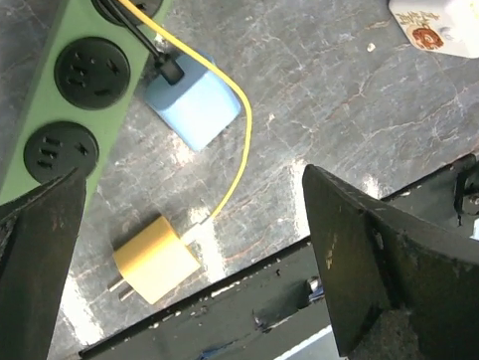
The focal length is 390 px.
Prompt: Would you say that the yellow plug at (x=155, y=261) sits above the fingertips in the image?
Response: no

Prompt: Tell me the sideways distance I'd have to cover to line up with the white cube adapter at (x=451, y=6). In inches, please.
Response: right: 6.4 inches

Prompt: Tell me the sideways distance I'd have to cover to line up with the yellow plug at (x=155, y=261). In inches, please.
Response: left: 1.0 inches

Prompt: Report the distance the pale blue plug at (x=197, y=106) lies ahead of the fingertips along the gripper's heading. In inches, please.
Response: 2.6 inches

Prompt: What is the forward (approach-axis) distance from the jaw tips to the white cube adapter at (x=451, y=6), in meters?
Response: 0.134 meters

